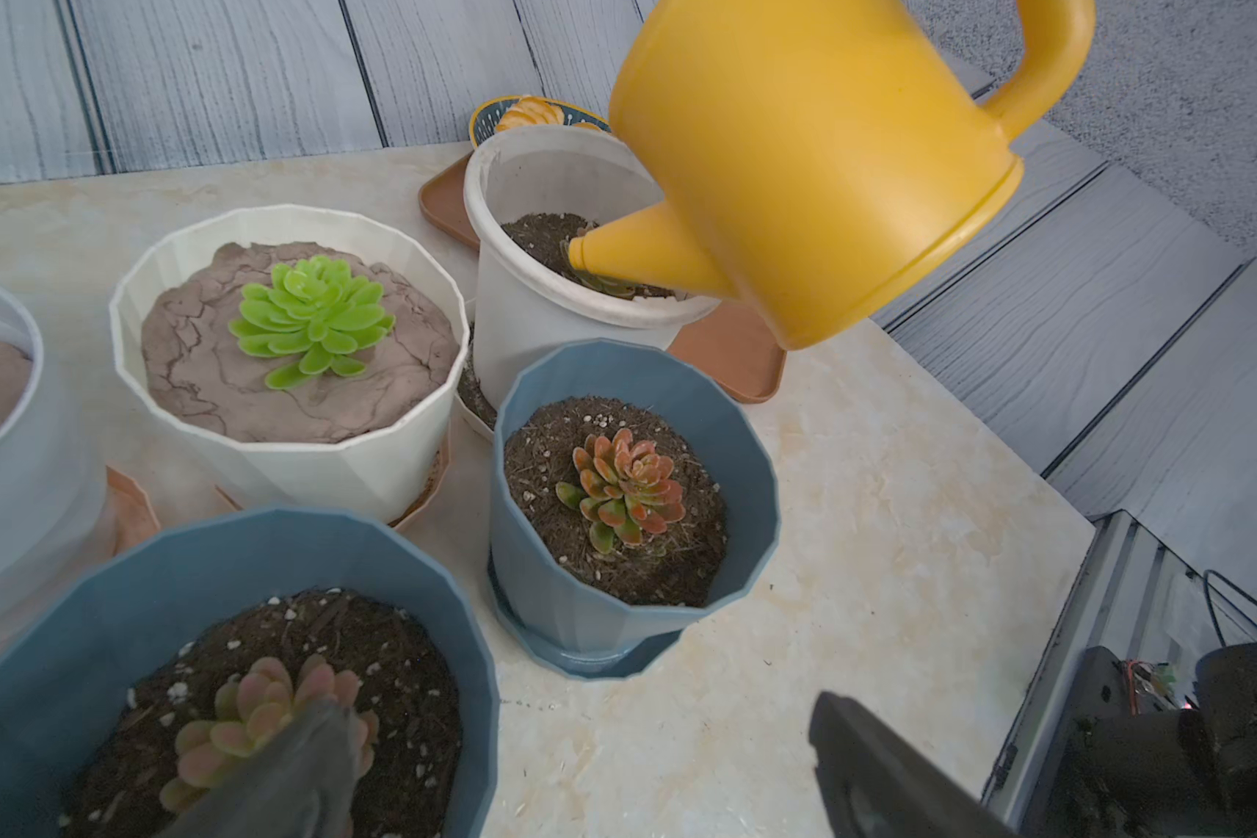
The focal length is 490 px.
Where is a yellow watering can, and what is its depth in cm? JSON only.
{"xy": [813, 141], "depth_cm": 15.3}
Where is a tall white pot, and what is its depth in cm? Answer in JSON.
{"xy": [31, 505], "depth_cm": 17.6}
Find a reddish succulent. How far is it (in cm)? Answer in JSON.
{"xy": [628, 496], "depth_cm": 23.8}
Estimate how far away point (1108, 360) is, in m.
0.494
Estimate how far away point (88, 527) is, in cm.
21.1
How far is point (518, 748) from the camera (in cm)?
26.0
